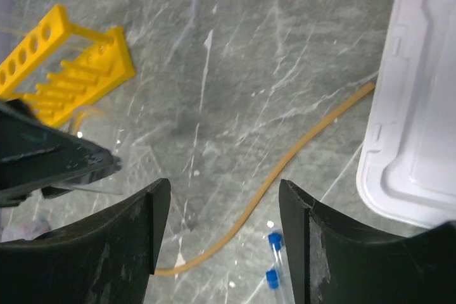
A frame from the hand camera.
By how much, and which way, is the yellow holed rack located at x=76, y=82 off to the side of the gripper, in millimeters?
left: 224 mm
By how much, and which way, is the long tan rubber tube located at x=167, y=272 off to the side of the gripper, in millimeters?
left: 88 mm
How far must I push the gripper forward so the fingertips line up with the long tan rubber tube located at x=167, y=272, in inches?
1.3 in
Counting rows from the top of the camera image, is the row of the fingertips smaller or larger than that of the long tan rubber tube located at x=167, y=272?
smaller
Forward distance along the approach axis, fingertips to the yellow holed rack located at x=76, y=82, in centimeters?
24.7 cm
